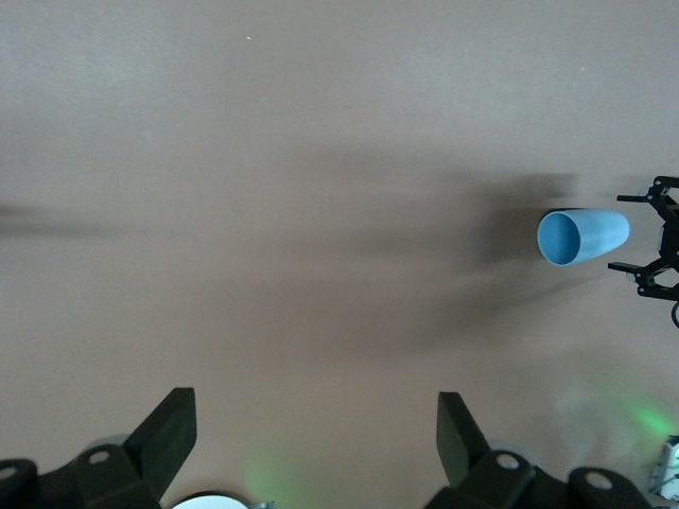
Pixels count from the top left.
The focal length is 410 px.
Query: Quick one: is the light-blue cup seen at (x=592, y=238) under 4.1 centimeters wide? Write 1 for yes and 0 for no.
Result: 0
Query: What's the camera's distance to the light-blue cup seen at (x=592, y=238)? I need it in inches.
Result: 21.8 inches
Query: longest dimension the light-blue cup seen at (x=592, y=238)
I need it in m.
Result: 0.123 meters
